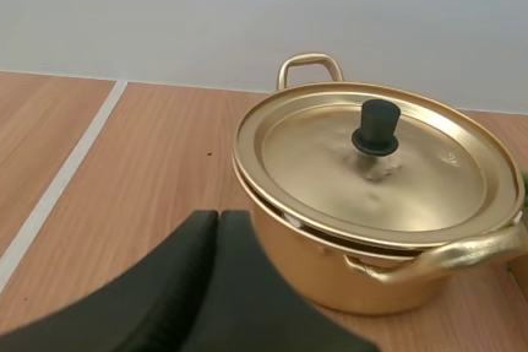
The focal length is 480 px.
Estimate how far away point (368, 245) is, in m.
0.216
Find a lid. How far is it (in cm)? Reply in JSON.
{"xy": [382, 167], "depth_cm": 26.9}
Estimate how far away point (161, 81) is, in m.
0.492
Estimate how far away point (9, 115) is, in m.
0.419
